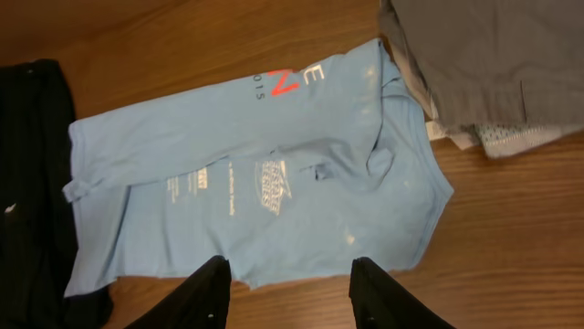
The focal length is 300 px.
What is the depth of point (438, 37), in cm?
33.3
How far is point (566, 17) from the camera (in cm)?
29.8
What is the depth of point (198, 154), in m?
0.535
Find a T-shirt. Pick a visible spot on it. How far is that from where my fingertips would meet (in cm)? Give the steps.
Where the fingertips would meet: pixel (288, 272), depth ≈ 9.5 cm
T-shirt: pixel (317, 191), depth ≈ 46.4 cm
Forward = object depth - fingertip depth = 46.4 - 9.5 = 36.9 cm
Right of the fingertips ≈ 4.4 cm
Down from the fingertips ≈ 0.9 cm
Total distance = √(forward² + right² + down²) = √(36.9² + 4.4² + 0.9²) = 37.2 cm
